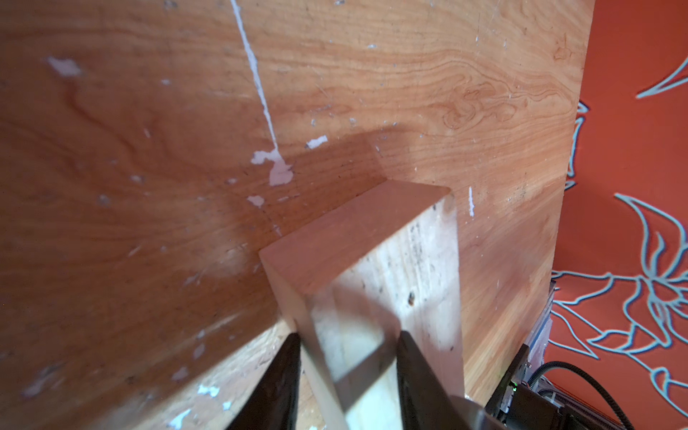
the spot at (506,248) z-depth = 28.3 centimeters.
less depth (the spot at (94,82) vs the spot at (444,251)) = The spot at (94,82).
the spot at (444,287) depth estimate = 11.2 centimeters.
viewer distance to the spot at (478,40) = 17.3 centimeters.
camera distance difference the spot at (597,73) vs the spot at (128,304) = 37.3 centimeters.
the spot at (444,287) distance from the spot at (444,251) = 1.8 centimeters.
